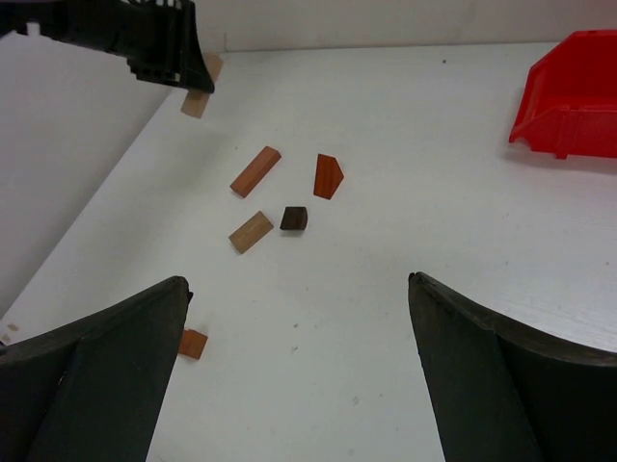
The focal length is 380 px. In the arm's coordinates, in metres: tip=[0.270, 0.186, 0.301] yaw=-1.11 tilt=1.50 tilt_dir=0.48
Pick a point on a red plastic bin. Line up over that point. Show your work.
Red plastic bin: pixel (566, 115)
Spot straight below the gripper: (411, 412)
Gap right in the picture ≈ 0.208 m
Gap up in the picture ≈ 0.242 m
Picture right, in the arm's axes = (cos(yaw), sin(yaw)) = (cos(-1.11), sin(-1.11)) = (0.445, -0.896)
Picture up, in the arm's axes = (-sin(yaw), cos(yaw)) = (0.896, 0.445)
Move = gap right × picture right + gap up × picture up = 0.208 × (0.445, -0.896) + 0.242 × (0.896, 0.445) = (0.309, -0.079) m
Target = tip + move = (0.270, 0.186) + (0.309, -0.079) = (0.579, 0.107) m
Length of the move = √(0.309² + (-0.079)²) = 0.319 m
Lined up before the move (within 0.02 m)? 0.319 ≥ 0.02, so no
